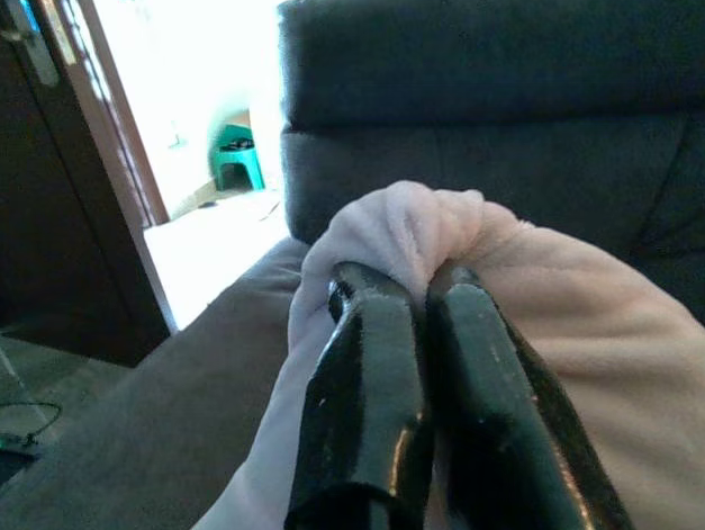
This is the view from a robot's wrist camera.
What distance is there between the surface at (658, 376) and the surface at (453, 274) (meters)? Roughly is fine. -> 0.05
What's the extra depth of the surface at (658, 376) beyond the surface at (494, 331) (meters)? Roughly is fine. -> 0.03
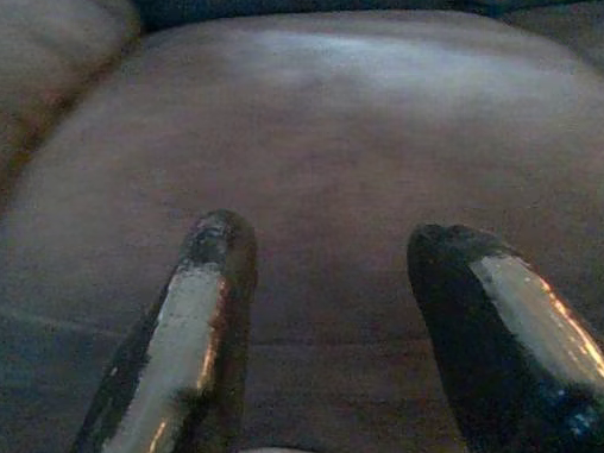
What distance is there between the surface at (459, 265) and the surface at (472, 76) (meters)? Roughly is fine. -> 0.35
